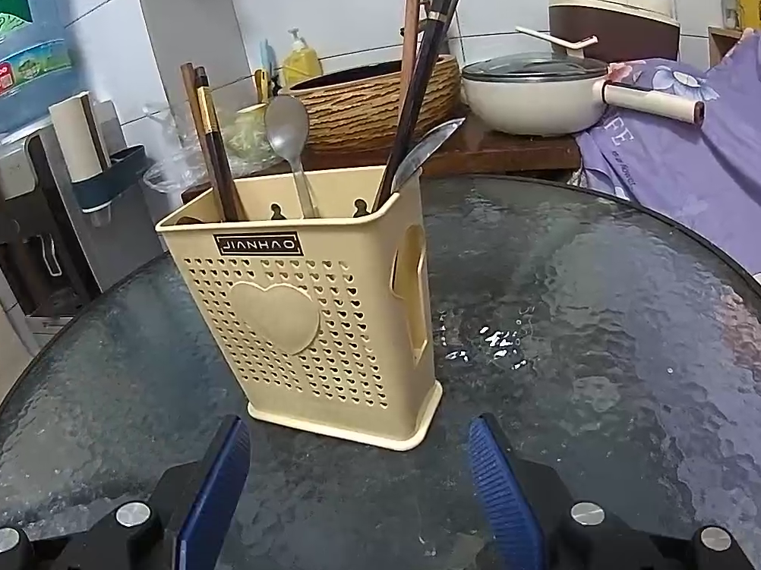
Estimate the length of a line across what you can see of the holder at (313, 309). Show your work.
True size ≈ 16.8 cm
Edge pixels: (284, 174), (312, 431)
Size in pixels = √((312 - 284)² + (431 - 174)²) = 259 px
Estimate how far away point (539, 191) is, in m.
0.57
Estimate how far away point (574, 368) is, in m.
0.30
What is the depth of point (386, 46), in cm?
109.9
